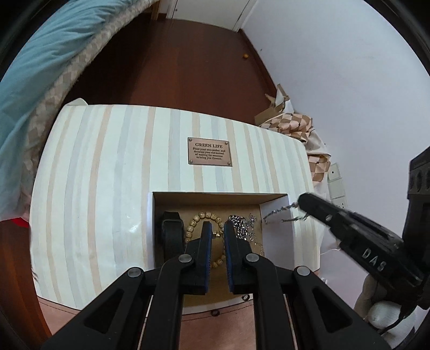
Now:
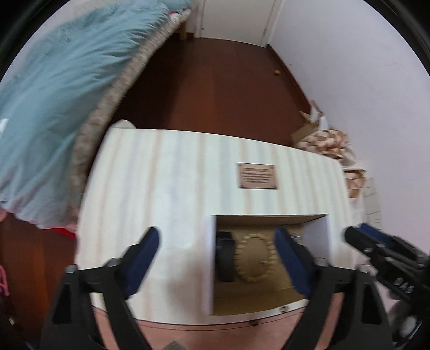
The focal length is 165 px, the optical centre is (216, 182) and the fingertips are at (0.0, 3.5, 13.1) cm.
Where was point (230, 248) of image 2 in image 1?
[174, 229]
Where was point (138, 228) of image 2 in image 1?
[83, 211]
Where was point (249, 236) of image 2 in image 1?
[199, 217]
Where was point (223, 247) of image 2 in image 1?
[165, 228]
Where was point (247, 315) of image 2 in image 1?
[204, 306]
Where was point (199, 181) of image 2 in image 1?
[146, 156]
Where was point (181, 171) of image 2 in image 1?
[127, 146]
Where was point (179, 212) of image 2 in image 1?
[123, 190]
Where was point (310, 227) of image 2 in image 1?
[269, 207]
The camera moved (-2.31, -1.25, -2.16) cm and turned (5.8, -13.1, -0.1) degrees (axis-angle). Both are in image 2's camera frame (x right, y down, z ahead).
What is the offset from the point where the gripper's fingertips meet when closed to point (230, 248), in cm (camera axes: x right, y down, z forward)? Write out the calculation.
Same point in image 1: (174, 229)
Lens distortion: too large to triangulate
Estimated depth: about 19.3 cm
Right of the camera: about 1.8 cm
Down from the camera: about 8.1 cm
Offset = (right, down, depth) - fingertips = (1.8, 8.1, 19.3) - (0.0, 3.5, 13.1) = (1.8, 4.6, 6.2) cm
Would the fingertips close on that exact spot? no
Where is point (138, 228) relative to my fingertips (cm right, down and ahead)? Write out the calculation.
Same point in image 1: (83, 211)
Lens distortion: too large to triangulate
Estimated depth: about 23.1 cm
Right of the camera: about -12.1 cm
Down from the camera: about 7.2 cm
Offset = (right, down, depth) - fingertips = (-12.1, 7.2, 23.1) - (0.0, 3.5, 13.1) = (-12.1, 3.7, 10.0) cm
Would the fingertips close on that exact spot? no
